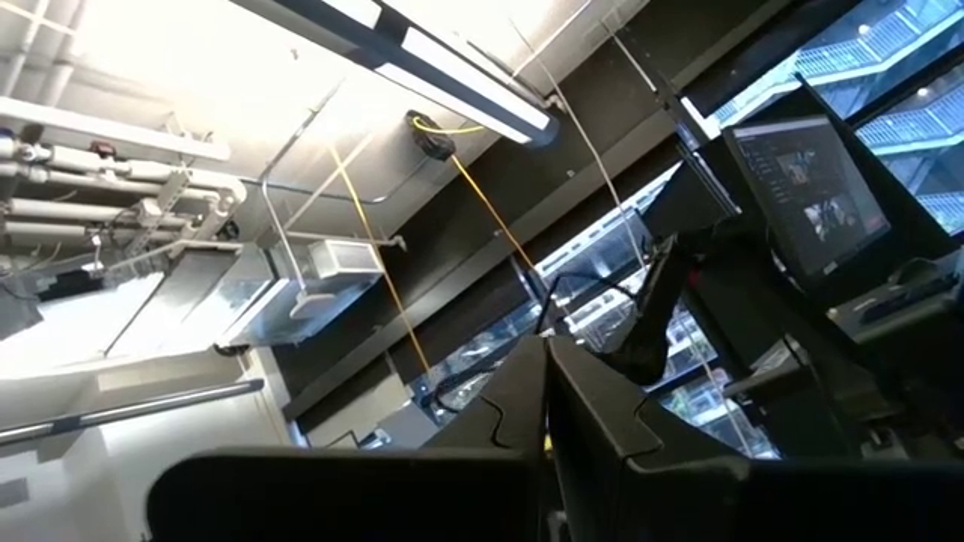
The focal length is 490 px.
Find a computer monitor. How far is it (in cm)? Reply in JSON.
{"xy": [824, 217], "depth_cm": 112.2}
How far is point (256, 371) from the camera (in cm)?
468.8
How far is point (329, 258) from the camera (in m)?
3.80
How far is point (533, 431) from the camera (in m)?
0.07
